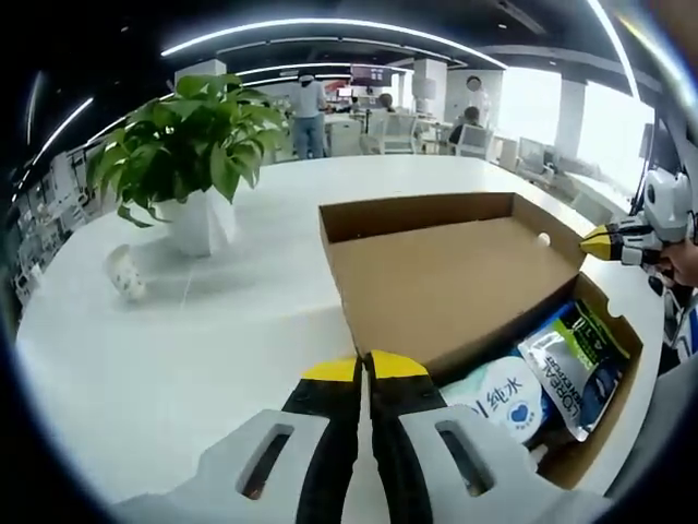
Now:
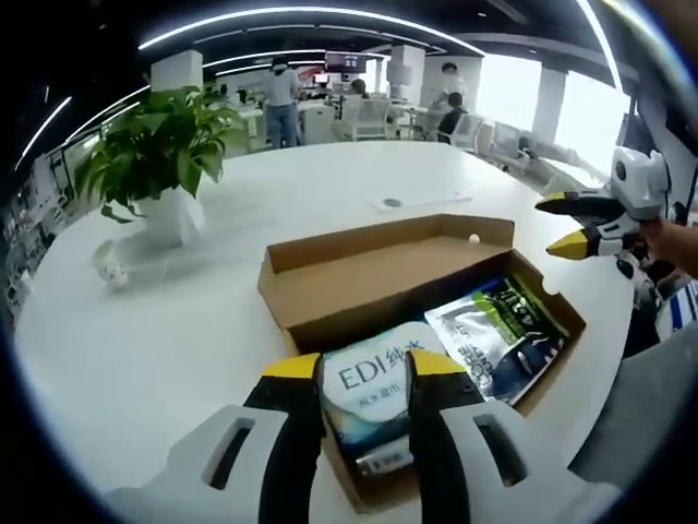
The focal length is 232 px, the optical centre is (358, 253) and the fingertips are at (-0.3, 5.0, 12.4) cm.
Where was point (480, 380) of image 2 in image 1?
[570, 411]
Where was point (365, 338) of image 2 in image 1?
[457, 380]
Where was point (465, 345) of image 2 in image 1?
[556, 377]
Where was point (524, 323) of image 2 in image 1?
[595, 348]
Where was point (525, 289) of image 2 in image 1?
[592, 314]
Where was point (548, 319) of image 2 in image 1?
[612, 342]
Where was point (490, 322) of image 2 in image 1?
[571, 350]
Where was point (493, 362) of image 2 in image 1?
[579, 392]
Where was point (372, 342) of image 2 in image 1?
[466, 383]
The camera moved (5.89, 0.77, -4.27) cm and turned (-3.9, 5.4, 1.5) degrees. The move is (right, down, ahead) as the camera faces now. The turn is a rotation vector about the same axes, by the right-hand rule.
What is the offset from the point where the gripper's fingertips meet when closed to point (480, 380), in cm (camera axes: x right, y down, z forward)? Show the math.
Match in image 1: (570, 411)
Lens distortion: too large to triangulate
Depth ≈ 15.3 cm
Right of the camera ≈ 10.2 cm
Down from the camera ≈ 10.7 cm
Offset = (right, down, depth) - fingertips = (10.2, 10.7, 15.3) - (-0.3, 5.0, 12.4) = (10.5, 5.7, 2.9) cm
Between the fingers? no
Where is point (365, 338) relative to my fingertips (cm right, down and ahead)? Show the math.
Match in image 1: (457, 380)
Lens distortion: too large to triangulate
Depth ≈ 21.1 cm
Right of the camera ≈ 0.7 cm
Down from the camera ≈ 8.2 cm
Offset = (right, down, depth) - fingertips = (0.7, 8.2, 21.1) - (-0.3, 5.0, 12.4) = (1.0, 3.2, 8.7) cm
Between the fingers? no
